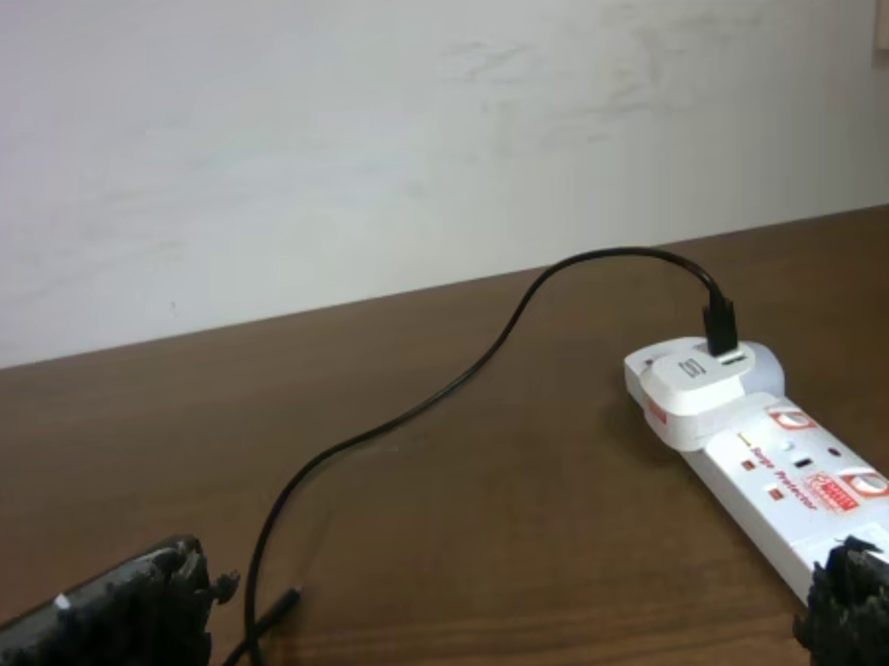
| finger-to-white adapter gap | 23.3 cm |
